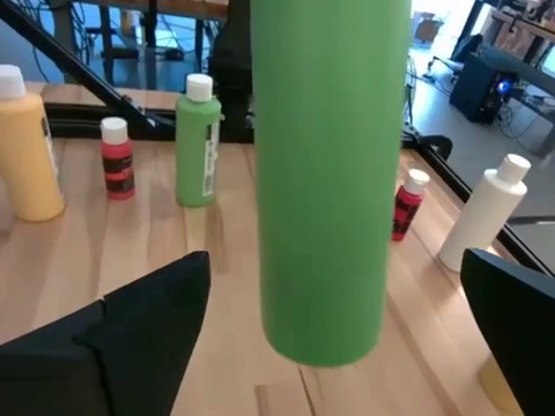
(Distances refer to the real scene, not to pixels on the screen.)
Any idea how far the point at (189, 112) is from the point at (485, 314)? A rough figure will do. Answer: That's roughly 382 mm.
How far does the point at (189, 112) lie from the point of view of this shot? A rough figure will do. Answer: Roughly 419 mm from the viewpoint.
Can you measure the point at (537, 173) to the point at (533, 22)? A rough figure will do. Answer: They're about 1351 mm apart.
